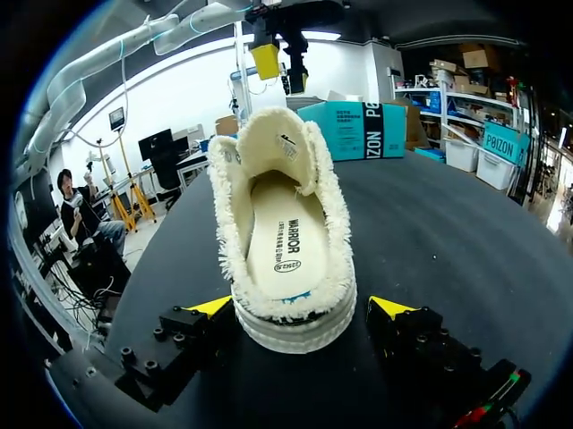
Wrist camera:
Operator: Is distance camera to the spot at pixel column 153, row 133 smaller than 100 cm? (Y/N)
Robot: N
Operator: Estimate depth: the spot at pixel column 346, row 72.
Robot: The camera is 253.2 cm from the spot at pixel column 346, row 72.
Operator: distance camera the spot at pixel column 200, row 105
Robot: Estimated at 243.3 cm.
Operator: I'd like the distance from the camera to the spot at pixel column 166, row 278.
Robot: Around 14.9 cm.
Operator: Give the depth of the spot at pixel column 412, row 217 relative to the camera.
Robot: Maybe 19.3 cm.
